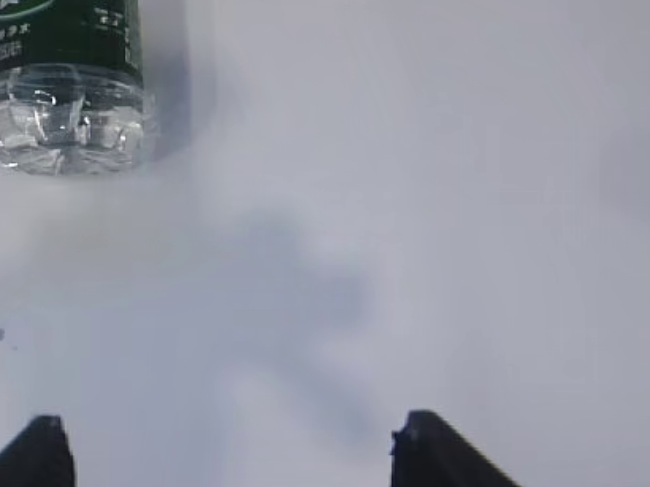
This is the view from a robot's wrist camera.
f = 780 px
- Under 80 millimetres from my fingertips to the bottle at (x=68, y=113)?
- nope
